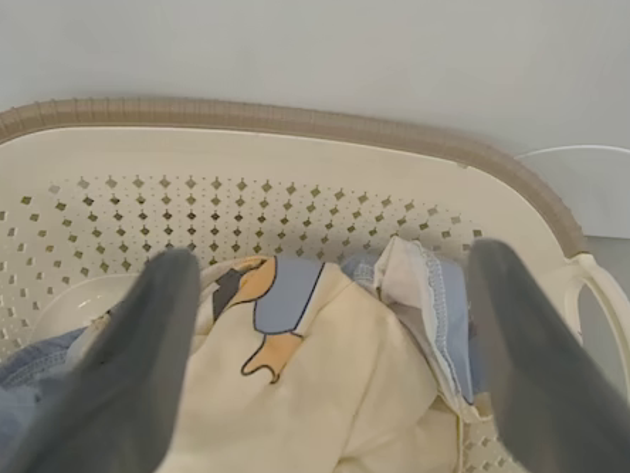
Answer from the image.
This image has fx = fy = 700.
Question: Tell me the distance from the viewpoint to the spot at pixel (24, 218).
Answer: 12.5 inches

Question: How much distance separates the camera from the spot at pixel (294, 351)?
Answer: 12.6 inches

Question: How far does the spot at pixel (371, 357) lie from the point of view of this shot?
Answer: 13.1 inches

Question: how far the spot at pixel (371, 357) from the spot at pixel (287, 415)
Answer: 2.0 inches

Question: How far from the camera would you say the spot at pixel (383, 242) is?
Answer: 14.3 inches

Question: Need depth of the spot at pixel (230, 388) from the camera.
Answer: 11.9 inches

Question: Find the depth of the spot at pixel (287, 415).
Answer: 12.0 inches

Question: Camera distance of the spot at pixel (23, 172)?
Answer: 11.8 inches

